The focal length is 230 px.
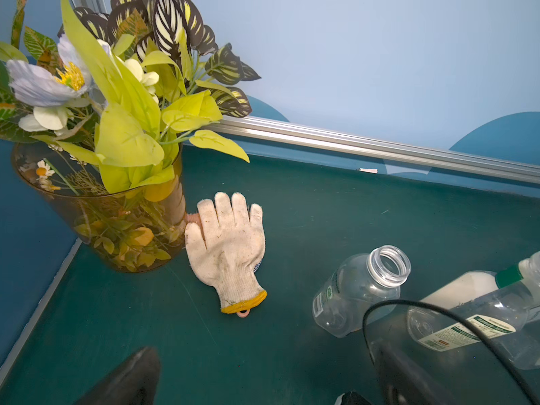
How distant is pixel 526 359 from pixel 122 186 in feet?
1.91

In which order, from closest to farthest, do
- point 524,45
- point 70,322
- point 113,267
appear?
point 70,322 < point 113,267 < point 524,45

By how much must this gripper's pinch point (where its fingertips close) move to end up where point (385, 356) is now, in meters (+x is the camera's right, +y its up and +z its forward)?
(0.043, 0.004, -0.011)

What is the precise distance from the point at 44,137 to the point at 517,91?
75.9cm

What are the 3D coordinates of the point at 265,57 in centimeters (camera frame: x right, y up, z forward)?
(-0.8, 25.4, 45.0)

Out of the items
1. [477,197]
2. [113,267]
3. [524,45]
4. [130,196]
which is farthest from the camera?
[477,197]

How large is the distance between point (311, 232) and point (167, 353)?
0.28 meters

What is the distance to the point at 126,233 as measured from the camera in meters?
0.28

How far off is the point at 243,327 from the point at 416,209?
45.3cm

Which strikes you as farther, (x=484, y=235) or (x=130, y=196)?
(x=484, y=235)

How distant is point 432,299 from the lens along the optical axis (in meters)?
0.32

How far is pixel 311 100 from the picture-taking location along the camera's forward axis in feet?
1.65

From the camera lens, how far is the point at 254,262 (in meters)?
0.35

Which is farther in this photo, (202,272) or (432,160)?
(432,160)

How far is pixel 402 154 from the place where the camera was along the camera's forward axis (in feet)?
1.74

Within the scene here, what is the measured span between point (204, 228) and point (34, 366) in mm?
248

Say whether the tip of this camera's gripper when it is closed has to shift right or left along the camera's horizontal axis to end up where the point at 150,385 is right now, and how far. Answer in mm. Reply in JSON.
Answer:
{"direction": "left", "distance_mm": 43}

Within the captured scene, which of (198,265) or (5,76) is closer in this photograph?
(5,76)

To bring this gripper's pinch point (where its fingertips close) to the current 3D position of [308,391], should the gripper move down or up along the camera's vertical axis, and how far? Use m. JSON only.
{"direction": "down", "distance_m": 0.166}

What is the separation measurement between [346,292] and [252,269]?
14.4 cm

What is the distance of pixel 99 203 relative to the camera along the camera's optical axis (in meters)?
0.24

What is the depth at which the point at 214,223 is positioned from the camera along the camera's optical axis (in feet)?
1.26

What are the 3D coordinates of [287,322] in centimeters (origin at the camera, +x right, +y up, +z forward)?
(2.5, -16.4, 31.8)

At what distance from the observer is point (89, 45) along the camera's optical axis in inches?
6.27

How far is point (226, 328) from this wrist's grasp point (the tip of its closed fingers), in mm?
241

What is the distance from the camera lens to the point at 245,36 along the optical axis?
428mm

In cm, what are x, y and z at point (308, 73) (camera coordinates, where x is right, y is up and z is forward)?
(7.7, 23.5, 46.8)
